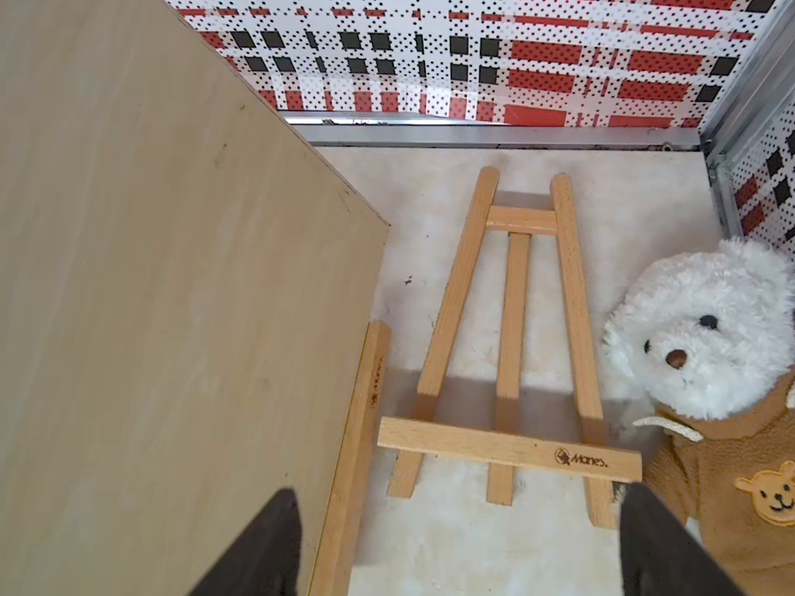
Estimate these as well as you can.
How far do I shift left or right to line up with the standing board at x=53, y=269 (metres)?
left 0.158

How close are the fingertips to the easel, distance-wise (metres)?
0.328

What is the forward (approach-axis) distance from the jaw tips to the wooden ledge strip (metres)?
0.170

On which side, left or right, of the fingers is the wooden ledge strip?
left

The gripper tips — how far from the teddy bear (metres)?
0.296

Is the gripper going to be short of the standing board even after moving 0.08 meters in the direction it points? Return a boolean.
True

